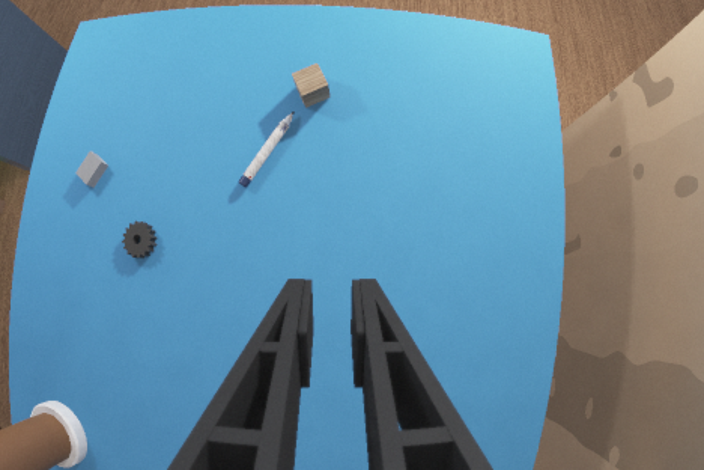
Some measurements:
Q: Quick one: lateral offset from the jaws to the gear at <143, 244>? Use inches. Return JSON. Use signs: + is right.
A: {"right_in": -8.0}
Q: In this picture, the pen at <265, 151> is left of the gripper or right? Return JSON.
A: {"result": "left"}
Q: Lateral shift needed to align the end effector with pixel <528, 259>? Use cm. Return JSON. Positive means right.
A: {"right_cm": 20.2}
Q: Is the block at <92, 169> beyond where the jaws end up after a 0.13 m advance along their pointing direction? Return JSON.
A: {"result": true}
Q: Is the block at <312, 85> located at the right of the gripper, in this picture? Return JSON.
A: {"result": false}
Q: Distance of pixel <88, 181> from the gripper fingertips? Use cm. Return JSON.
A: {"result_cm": 41.5}
